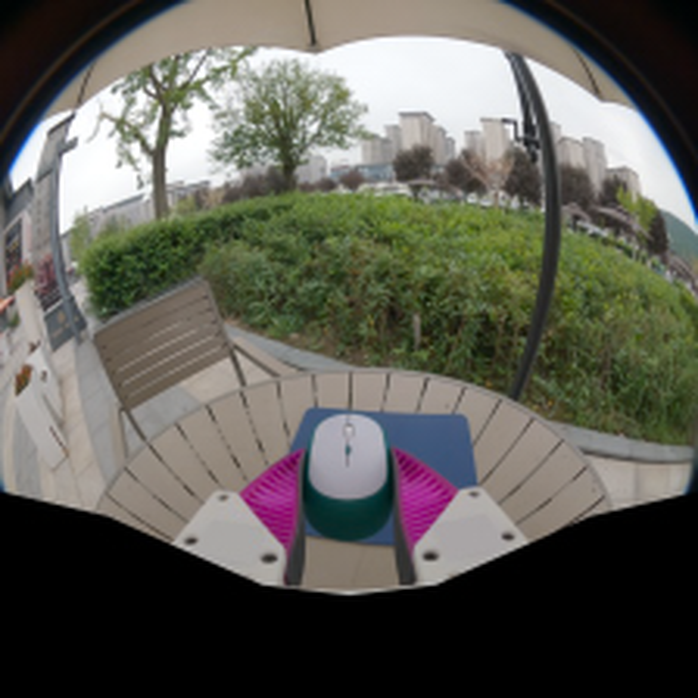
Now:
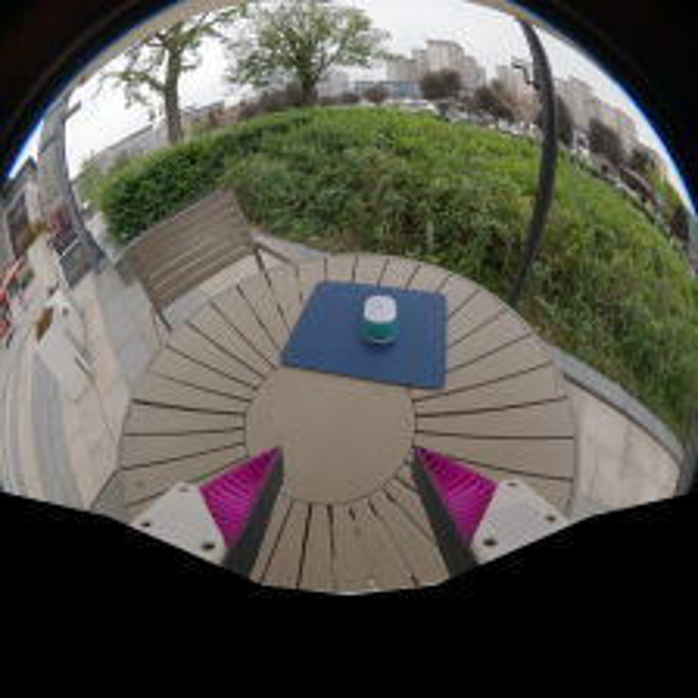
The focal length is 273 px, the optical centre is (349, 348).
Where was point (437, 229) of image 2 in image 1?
[424, 320]
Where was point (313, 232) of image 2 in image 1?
[293, 328]
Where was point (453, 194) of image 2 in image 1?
[439, 281]
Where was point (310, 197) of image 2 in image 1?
[290, 291]
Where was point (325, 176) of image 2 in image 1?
[306, 267]
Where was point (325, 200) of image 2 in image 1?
[306, 295]
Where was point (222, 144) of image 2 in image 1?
[204, 228]
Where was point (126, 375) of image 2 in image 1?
[101, 462]
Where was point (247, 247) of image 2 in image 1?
[223, 349]
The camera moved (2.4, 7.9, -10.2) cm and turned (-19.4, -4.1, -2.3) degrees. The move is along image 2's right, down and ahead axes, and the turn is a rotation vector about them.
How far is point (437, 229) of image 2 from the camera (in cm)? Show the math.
In image 1: (424, 320)
Lens distortion: too large to triangulate
Estimated depth ≈ 147.5 cm
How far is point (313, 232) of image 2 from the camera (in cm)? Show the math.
In image 1: (293, 328)
Lens distortion: too large to triangulate
Estimated depth ≈ 207.6 cm
